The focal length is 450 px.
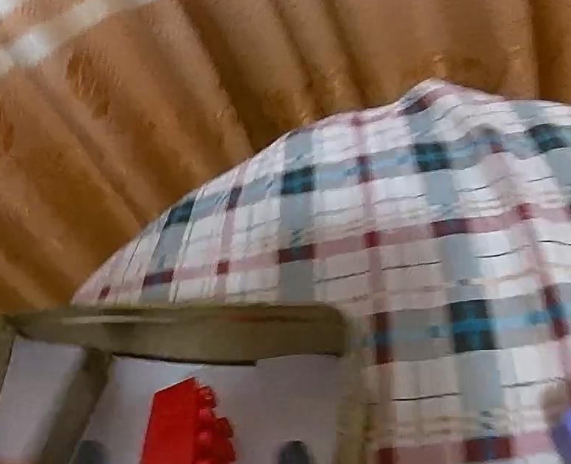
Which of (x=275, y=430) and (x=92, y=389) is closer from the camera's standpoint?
(x=275, y=430)

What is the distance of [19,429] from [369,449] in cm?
17.3

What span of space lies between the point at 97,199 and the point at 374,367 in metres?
0.575

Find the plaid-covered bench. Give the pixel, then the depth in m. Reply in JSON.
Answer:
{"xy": [514, 240], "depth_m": 0.199}

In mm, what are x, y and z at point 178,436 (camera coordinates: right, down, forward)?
(-32, 63, 127)

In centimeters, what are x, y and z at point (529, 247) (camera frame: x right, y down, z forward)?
(11.7, 0.1, 19.4)

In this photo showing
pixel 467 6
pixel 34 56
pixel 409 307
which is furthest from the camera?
pixel 34 56

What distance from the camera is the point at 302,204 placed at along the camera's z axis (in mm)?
255

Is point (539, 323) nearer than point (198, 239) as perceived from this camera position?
Yes

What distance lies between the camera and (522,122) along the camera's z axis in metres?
0.249

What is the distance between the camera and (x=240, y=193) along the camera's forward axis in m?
0.278

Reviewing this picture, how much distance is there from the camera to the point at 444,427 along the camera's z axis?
156 mm

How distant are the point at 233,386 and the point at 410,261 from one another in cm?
10.1

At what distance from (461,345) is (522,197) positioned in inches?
3.48

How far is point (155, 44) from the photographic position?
42.9 centimetres

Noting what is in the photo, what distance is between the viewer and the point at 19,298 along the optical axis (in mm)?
683

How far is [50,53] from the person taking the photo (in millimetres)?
395

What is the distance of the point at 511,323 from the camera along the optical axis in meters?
0.176
